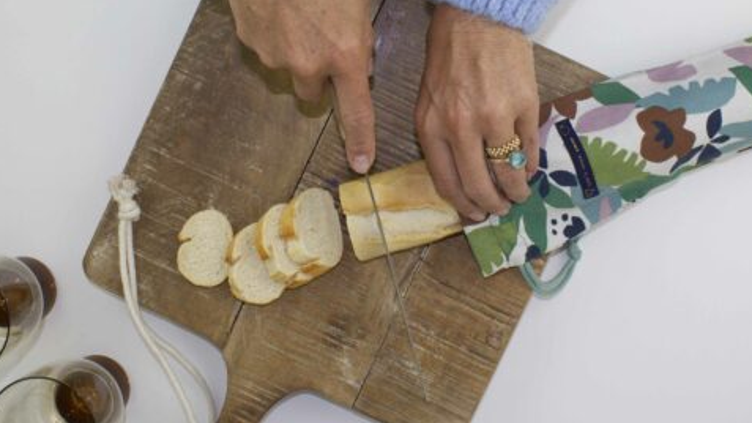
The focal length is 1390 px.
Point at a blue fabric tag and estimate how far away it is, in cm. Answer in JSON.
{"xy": [579, 160], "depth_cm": 100.9}
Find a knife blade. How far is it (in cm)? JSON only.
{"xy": [390, 261], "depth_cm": 102.1}
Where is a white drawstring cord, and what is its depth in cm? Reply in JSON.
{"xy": [144, 330], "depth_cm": 103.0}
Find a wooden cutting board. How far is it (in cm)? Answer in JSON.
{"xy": [350, 303], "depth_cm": 103.6}
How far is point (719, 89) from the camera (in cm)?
100.7
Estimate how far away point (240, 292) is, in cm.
102.1
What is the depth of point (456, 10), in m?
0.966
